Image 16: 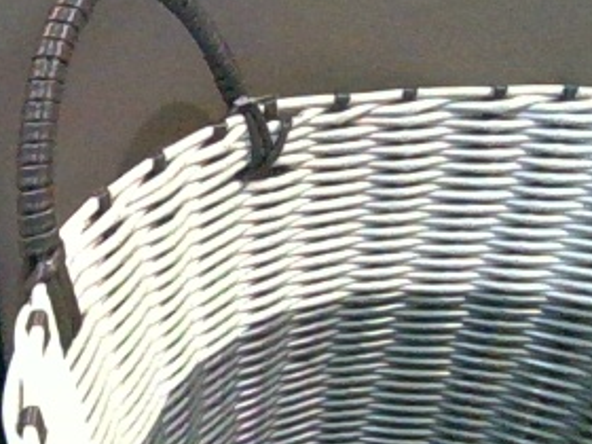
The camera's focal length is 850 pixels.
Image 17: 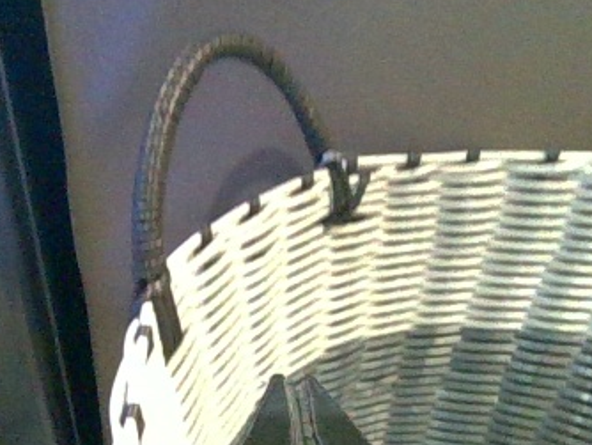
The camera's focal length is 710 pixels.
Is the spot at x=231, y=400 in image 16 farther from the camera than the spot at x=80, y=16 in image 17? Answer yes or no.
Yes
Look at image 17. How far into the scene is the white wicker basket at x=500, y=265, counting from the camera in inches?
14.7
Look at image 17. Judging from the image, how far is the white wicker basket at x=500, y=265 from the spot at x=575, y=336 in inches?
2.6
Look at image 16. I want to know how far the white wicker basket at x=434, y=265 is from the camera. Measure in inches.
16.2
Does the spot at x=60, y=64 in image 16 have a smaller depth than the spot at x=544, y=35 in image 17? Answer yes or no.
Yes
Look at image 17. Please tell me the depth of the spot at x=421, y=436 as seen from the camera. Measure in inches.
17.3
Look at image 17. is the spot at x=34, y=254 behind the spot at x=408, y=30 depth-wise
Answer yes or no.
Yes
